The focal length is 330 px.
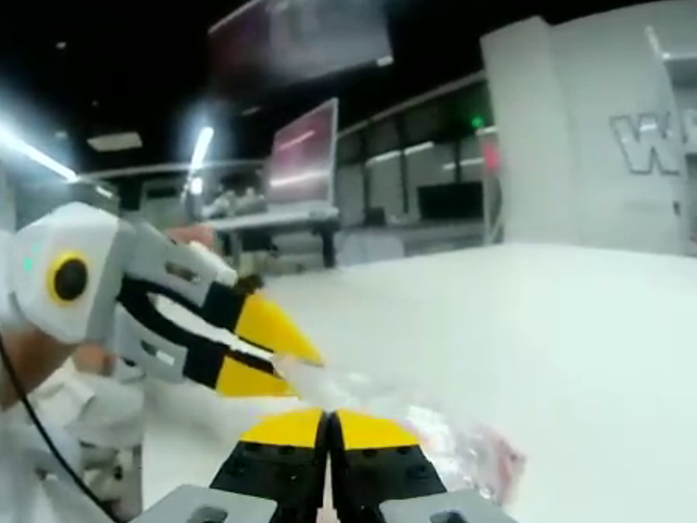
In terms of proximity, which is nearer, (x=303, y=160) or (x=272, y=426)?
(x=272, y=426)

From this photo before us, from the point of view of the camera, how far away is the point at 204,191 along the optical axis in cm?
435.6

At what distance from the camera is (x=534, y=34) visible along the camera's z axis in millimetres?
2227

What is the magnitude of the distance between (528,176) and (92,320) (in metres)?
3.203

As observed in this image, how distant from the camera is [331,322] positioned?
1.262ft

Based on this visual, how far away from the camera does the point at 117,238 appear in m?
0.140

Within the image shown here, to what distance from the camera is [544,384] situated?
0.656ft

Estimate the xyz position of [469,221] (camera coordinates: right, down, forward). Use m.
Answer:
(1.203, -0.392, 3.089)

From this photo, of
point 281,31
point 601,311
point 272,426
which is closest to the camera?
point 272,426

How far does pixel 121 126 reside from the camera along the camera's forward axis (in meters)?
3.510

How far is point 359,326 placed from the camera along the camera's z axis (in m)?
0.363

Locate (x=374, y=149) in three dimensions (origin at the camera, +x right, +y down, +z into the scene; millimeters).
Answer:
(390, -1573, 4453)

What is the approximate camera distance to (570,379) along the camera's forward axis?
197 millimetres

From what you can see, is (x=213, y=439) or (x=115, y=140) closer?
(x=213, y=439)

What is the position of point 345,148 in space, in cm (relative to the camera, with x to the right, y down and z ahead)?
(-2.8, -171.1, 477.1)

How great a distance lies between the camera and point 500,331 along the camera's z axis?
12.43 inches

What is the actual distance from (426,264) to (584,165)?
2.668 meters

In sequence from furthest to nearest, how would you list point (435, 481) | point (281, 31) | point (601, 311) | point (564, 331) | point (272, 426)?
point (281, 31)
point (601, 311)
point (564, 331)
point (272, 426)
point (435, 481)

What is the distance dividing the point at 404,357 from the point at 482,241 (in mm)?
2892

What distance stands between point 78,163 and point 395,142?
15.665 feet

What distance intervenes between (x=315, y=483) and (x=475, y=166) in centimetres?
389.4

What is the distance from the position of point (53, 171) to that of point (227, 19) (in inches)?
198.25

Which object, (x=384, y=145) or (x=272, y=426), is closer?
(x=272, y=426)
